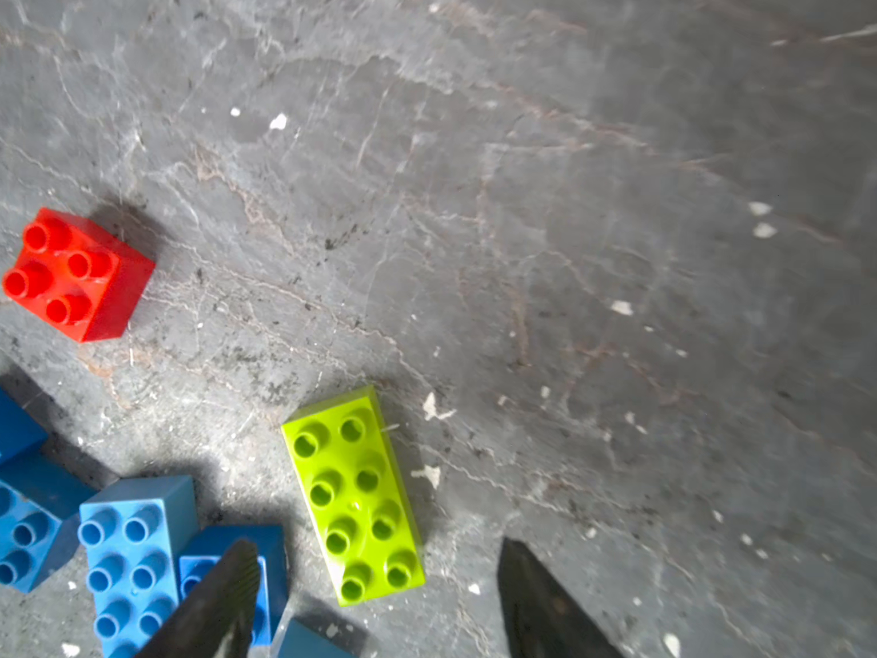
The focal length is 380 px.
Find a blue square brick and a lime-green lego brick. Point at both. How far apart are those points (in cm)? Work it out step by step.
Blue square brick: pixel (16, 538), depth ≈ 13.6 cm
Lime-green lego brick: pixel (341, 447), depth ≈ 12.9 cm
Offset in the image plane ≈ 12.0 cm
Depth offset = 13.6 − 12.9 = 0.7 cm
Distance = √(offset in the image plane² + depth offset²) = √(12.0² + 0.7²) = 12.0 cm
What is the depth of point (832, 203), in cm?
13.0
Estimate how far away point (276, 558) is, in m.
0.146
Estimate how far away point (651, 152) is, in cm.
13.2
